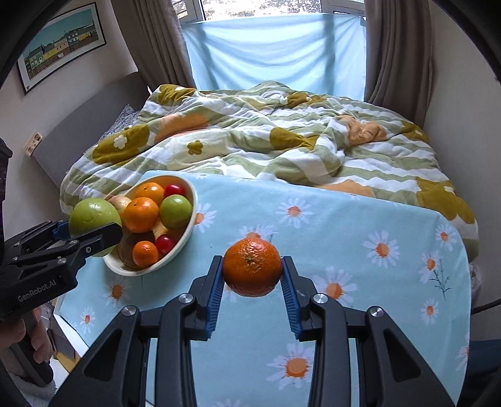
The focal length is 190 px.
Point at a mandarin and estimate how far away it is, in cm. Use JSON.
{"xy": [252, 271], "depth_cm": 10.1}
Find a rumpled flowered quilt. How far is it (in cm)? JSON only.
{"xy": [266, 138], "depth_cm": 66.4}
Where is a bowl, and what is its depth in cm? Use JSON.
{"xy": [188, 232], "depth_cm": 24.9}
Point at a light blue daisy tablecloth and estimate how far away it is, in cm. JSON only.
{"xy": [344, 238], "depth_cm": 24.7}
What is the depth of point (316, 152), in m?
0.526
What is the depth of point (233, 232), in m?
0.281
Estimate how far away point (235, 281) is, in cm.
10.2
